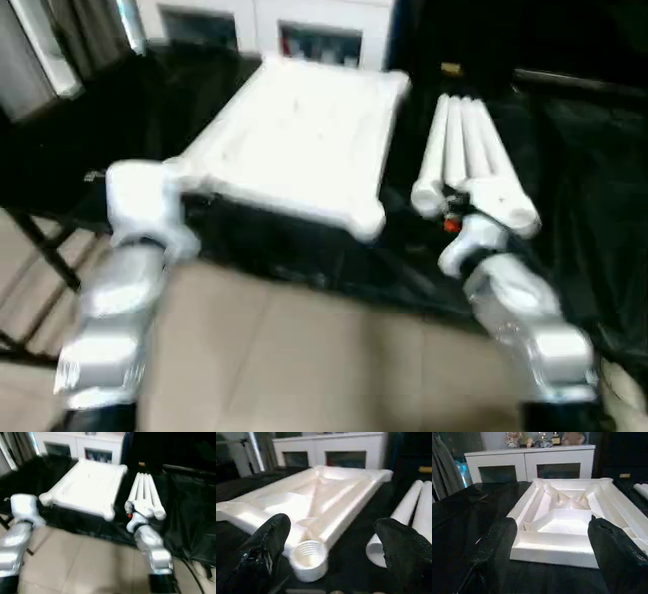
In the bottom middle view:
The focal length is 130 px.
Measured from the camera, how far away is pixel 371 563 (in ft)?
0.706

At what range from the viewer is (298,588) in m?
0.194
